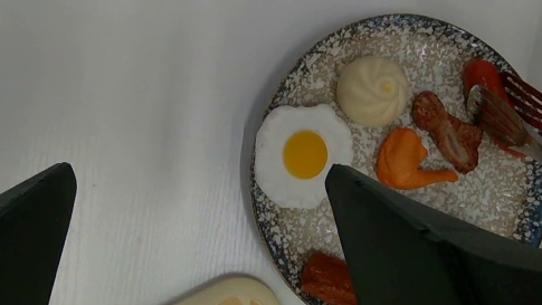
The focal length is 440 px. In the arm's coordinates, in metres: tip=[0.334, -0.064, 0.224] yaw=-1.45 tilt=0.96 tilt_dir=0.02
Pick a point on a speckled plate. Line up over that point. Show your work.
Speckled plate: pixel (504, 196)
Where the gripper would land: (170, 167)
Error right in the image ≈ 0.302 m
Error up in the image ≈ -0.024 m
Image right, in the arm's axes = (cos(yaw), sin(yaw)) = (cos(-1.45), sin(-1.45)) = (0.121, -0.993)
Image up, in the arm's axes = (-sin(yaw), cos(yaw)) = (0.993, 0.121)
Move = error right × image right + error up × image up = 0.302 × (0.121, -0.993) + (-0.024) × (0.993, 0.121) = (0.013, -0.303) m
Target = tip + move = (0.334, -0.064) + (0.013, -0.303) = (0.347, -0.367) m
Distance to move = √(0.013² + (-0.303)²) = 0.303 m
Already lined up (within 0.02 m)? 0.303 ≥ 0.02, so no
